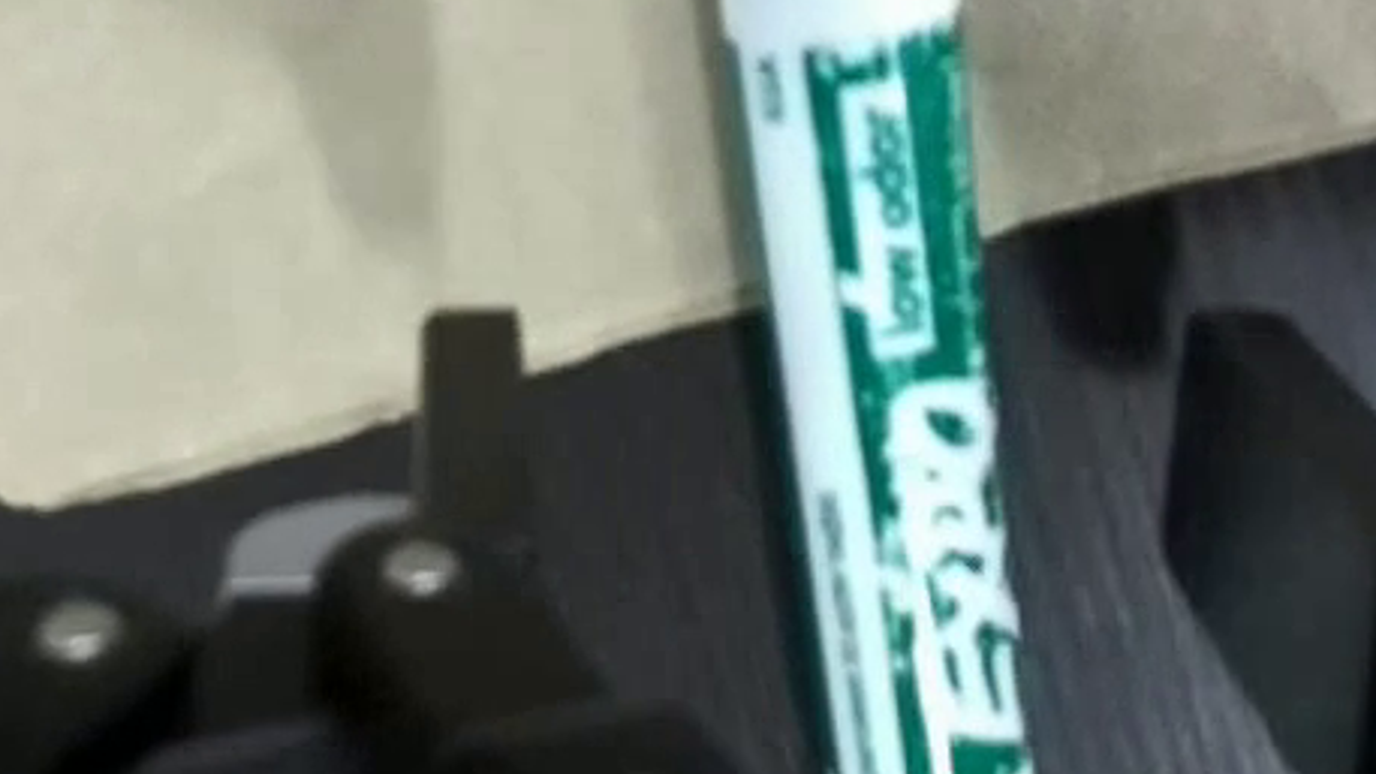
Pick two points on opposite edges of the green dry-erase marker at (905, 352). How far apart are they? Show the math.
Real size: about 1.6 cm
Edges: (774, 365), (990, 345)
Size in pixels = sqrt((990 - 774)^2 + (365 - 345)^2) = 217 px
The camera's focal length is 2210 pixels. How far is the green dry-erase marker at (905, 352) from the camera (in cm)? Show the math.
Depth = focal length * real size / size in pixels = 2210 * 1.6 / 217 = 16.3 cm
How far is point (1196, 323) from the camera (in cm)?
16.1
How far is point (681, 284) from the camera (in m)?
0.185
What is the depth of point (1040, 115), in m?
0.173
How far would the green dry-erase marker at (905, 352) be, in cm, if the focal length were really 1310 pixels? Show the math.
Depth = focal length * real size / size in pixels = 1310 * 1.6 / 217 = 9.7 cm
